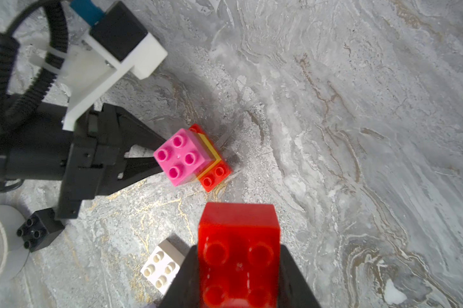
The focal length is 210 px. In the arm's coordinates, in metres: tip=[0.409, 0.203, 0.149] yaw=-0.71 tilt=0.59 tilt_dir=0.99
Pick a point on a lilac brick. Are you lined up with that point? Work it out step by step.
Lilac brick: at (182, 157)
Going straight down, the gripper lands at: (241, 258)
Error right in the picture ≈ -0.058 m
Error up in the picture ≈ 0.044 m
Picture right, in the arm's axes = (cos(yaw), sin(yaw)) = (cos(-0.71), sin(-0.71)) = (0.758, -0.652)
Picture up, in the arm's axes = (-sin(yaw), cos(yaw)) = (0.652, 0.758)
Move = error right × picture right + error up × picture up = -0.058 × (0.758, -0.652) + 0.044 × (0.652, 0.758) = (-0.015, 0.071) m
Goal = tip + move = (0.409, 0.203) + (-0.015, 0.071) = (0.394, 0.274) m
Length of the move = √((-0.015)² + 0.071²) = 0.073 m
Lined up (within 0.02 m)? 0.073 ≥ 0.02, so no
